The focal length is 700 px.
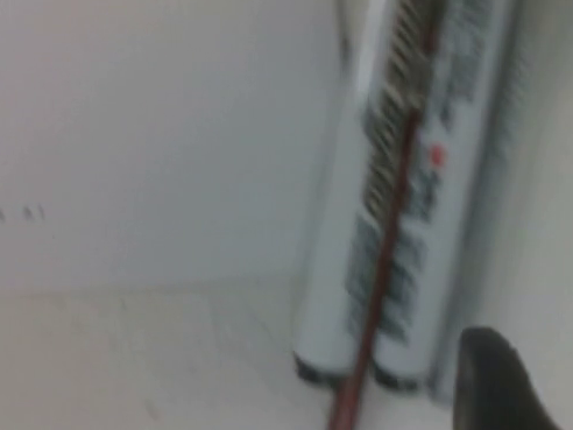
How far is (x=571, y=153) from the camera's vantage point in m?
0.178

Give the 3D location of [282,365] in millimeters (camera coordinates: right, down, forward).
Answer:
(-1, 43, 200)

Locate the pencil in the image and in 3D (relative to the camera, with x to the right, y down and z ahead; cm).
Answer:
(375, 310), at (2.4, 2.5, 18.4)

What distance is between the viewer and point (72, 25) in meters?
0.187

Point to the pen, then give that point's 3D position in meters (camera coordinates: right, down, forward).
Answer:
[347,227], at (0.016, 0.003, 0.183)

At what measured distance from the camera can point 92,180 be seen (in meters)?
0.194

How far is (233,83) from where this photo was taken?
0.185 metres

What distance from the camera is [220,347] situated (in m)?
0.201

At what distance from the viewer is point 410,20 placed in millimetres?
169

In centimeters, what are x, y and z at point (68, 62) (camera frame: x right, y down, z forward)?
(-5.7, -4.0, 18.9)

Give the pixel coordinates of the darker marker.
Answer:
[469,157]

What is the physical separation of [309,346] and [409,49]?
3.20 inches

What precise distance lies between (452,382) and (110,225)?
105 mm

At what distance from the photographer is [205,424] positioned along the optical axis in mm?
205

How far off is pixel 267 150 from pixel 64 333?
0.262ft

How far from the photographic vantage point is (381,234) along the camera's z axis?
0.590 feet
